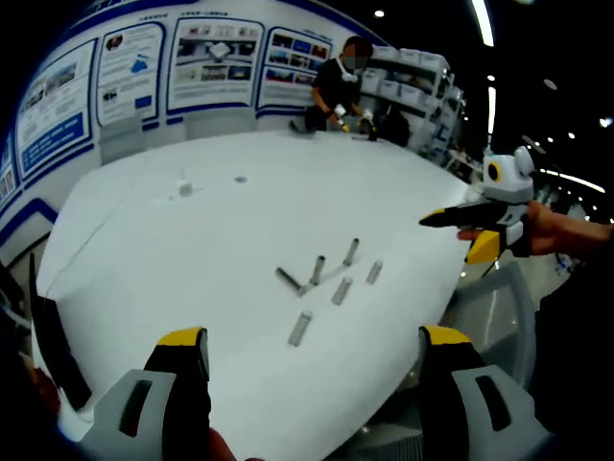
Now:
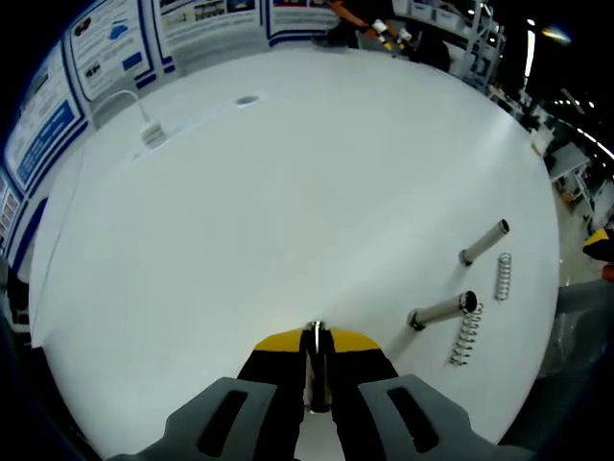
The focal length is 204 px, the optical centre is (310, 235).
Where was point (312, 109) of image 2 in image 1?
[279, 192]
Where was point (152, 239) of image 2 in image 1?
[194, 243]
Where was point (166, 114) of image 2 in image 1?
[190, 175]
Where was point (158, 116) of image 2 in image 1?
[180, 173]
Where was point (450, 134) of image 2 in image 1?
[366, 205]
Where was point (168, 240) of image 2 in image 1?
[204, 245]
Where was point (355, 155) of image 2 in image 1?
[297, 218]
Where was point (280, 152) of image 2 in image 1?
[260, 214]
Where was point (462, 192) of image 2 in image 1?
[358, 236]
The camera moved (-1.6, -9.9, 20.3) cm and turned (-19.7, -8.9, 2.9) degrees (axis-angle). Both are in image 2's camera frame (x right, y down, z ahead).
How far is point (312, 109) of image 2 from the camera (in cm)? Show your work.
Match in image 1: (279, 192)
Lens distortion: too large to triangulate
Depth by eye ≈ 26.5 cm
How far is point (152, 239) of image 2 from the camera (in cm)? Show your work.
Match in image 1: (194, 243)
Lens distortion: too large to triangulate
Depth by eye ≈ 14.9 cm
